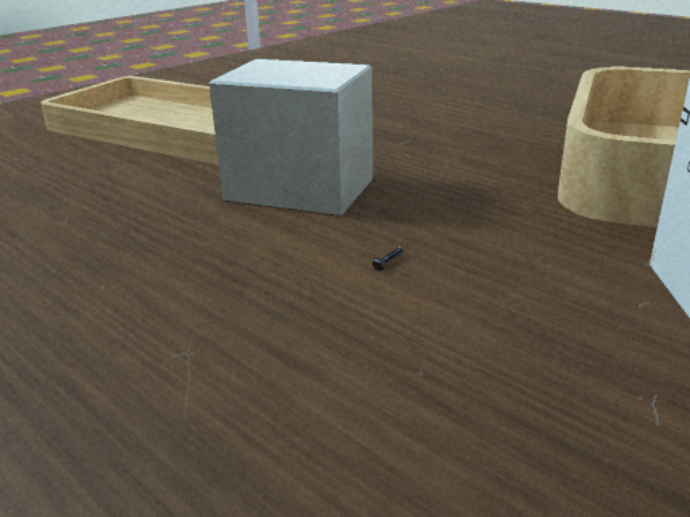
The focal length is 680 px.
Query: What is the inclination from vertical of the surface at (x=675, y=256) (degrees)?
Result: Approximately 0°
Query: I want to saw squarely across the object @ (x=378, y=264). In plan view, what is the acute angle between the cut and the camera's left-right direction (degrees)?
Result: Approximately 40°
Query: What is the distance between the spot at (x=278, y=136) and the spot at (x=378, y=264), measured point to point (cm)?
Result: Approximately 8.2 cm
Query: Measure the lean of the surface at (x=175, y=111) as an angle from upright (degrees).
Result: Approximately 90°
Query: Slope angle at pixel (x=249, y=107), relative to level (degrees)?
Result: Approximately 90°
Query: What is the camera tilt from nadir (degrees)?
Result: Approximately 61°
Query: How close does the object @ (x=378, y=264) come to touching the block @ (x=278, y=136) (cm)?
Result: Approximately 4.4 cm
